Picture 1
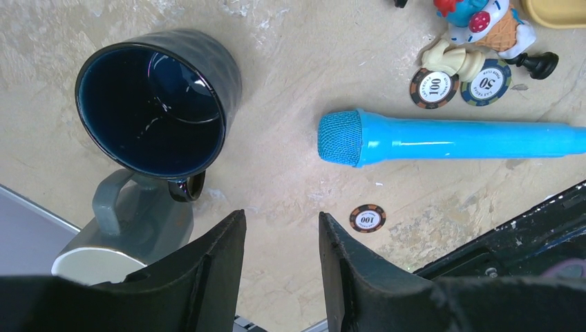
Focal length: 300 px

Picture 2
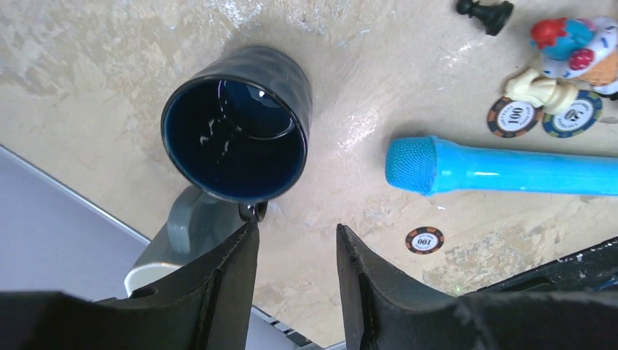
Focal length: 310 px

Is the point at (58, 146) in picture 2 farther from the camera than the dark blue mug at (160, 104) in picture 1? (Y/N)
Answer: Y.
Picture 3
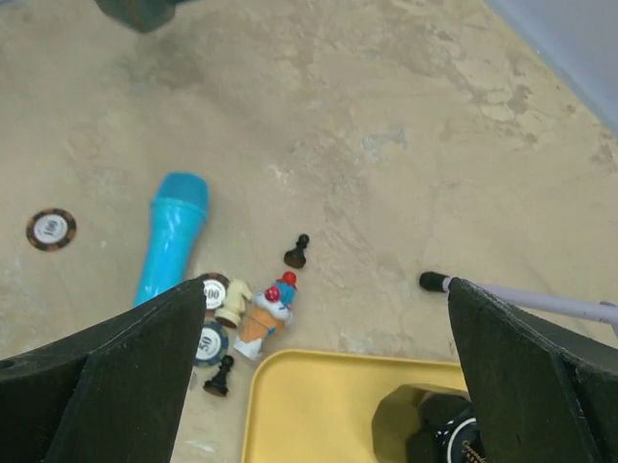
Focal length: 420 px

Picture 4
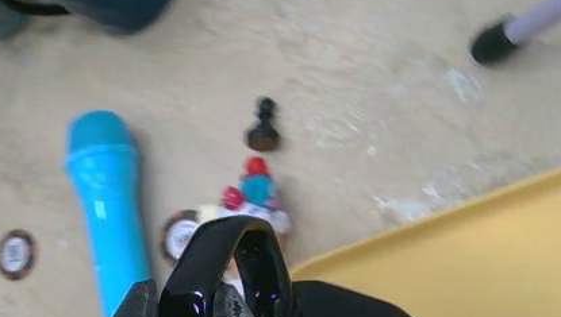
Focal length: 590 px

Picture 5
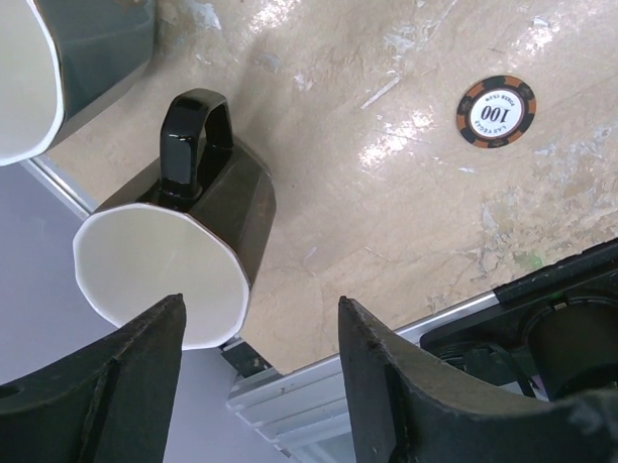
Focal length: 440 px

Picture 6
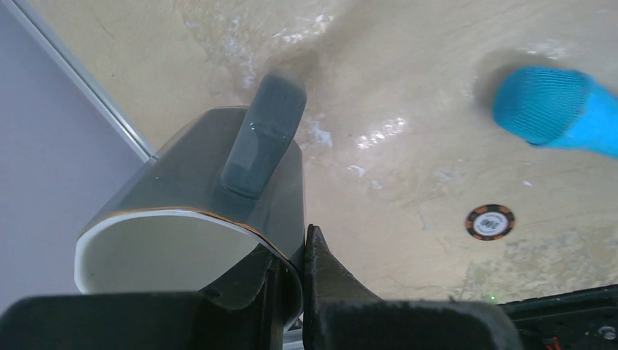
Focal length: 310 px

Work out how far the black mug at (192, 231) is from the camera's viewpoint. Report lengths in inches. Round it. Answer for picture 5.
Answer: 7 in.
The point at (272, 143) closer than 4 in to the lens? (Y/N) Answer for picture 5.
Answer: N.
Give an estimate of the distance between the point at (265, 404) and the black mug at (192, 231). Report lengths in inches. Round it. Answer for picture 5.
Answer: 11 in.
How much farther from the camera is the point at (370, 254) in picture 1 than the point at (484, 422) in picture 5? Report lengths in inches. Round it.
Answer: 2 in.
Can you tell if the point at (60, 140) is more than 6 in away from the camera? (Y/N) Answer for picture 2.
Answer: Y.
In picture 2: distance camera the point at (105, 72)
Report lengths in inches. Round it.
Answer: 10 in.
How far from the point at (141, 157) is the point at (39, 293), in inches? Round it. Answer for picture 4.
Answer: 5 in.
